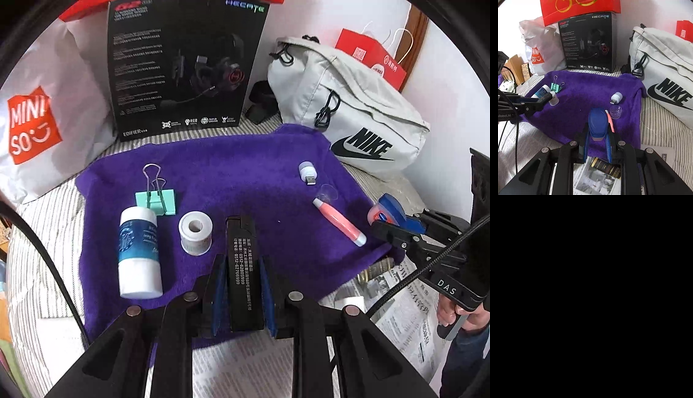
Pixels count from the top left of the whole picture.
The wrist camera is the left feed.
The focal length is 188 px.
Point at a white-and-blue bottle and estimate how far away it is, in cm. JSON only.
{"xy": [139, 250], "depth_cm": 12.8}
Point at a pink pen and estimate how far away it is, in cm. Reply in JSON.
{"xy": [338, 221], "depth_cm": 21.4}
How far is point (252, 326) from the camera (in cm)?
9.7
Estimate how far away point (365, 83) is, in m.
0.222
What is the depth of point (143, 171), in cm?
18.7
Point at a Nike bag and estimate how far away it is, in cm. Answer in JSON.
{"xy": [346, 113], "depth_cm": 23.4}
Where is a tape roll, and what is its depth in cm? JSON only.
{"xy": [195, 234], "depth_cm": 15.0}
